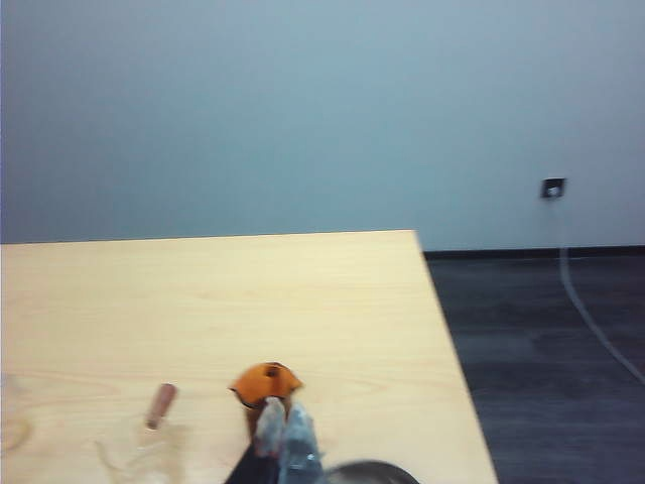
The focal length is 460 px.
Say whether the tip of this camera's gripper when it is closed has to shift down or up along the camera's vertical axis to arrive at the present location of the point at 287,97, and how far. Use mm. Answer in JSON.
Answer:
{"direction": "up", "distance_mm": 550}

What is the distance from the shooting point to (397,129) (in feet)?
5.74

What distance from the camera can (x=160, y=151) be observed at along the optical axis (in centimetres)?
172.9

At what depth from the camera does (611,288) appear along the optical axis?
6.347 feet

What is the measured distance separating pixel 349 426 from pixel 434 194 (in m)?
1.53

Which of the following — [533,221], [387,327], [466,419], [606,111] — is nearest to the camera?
[466,419]

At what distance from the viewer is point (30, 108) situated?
65.72 inches

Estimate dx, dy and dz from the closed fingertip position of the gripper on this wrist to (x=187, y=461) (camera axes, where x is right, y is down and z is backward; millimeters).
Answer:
(-127, 177, -351)

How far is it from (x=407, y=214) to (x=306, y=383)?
1476mm

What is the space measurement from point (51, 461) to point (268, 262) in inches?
15.79

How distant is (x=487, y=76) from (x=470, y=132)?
209 mm

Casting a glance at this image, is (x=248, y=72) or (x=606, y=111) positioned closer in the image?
(x=248, y=72)

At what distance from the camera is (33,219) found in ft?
6.25

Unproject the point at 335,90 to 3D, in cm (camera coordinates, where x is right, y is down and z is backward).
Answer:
(2.4, -54.0, -165.0)

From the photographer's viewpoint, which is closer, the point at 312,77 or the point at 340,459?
the point at 340,459

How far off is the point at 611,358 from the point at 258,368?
1548mm

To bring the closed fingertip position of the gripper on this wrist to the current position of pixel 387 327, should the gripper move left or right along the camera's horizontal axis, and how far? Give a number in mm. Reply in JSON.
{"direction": "right", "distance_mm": 87}

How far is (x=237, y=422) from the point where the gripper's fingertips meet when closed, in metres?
0.43

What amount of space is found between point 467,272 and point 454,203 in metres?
0.36

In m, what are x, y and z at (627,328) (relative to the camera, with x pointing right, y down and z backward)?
(1.117, 0.328, -1.719)

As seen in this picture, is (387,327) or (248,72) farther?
(248,72)

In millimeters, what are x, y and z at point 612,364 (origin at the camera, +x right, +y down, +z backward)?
(963, 421, -1561)

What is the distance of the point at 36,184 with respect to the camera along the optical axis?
5.978ft

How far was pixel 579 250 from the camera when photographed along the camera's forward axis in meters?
2.09

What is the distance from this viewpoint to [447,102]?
1710 mm

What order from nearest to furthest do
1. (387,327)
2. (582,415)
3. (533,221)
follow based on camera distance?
(387,327) → (582,415) → (533,221)

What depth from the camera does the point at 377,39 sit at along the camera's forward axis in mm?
1579
